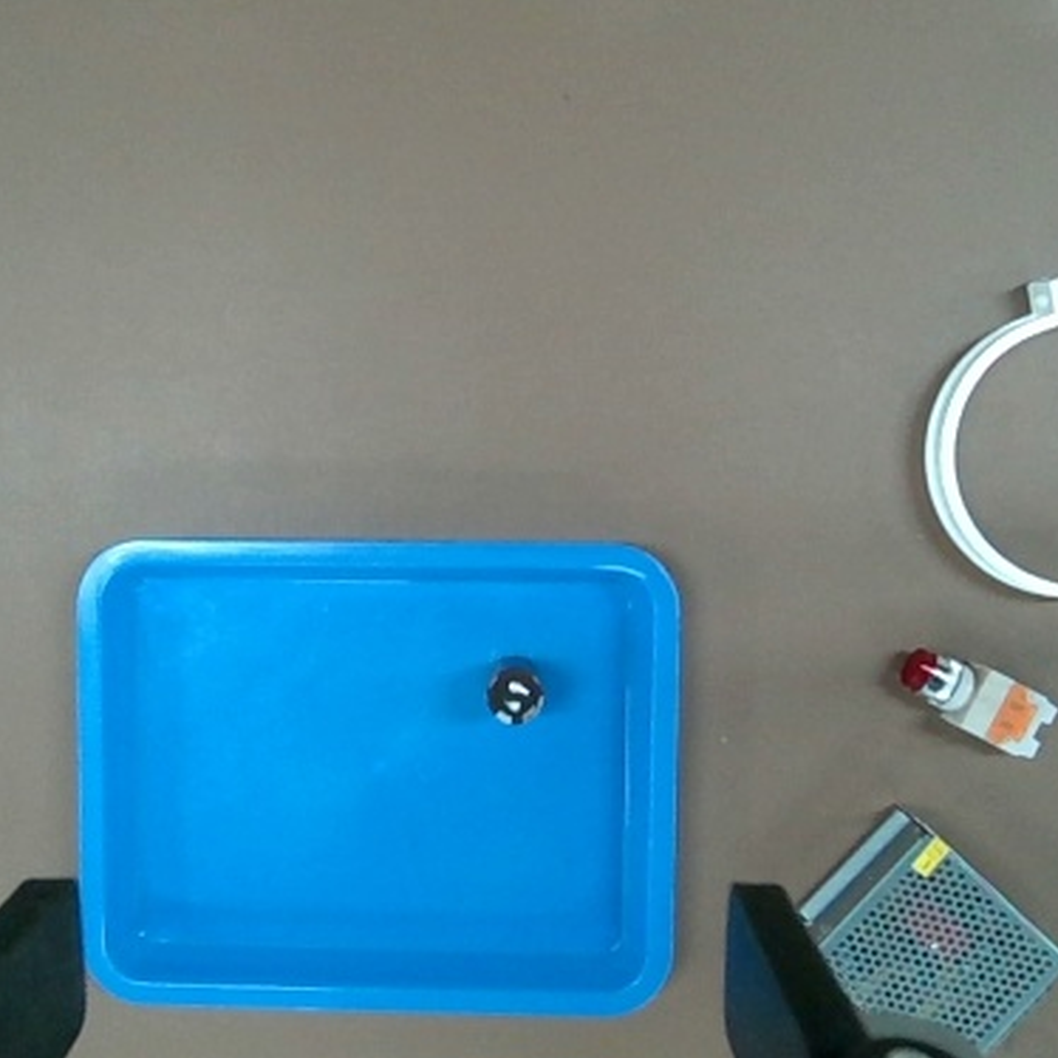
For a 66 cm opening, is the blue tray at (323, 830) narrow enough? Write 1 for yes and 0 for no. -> 1
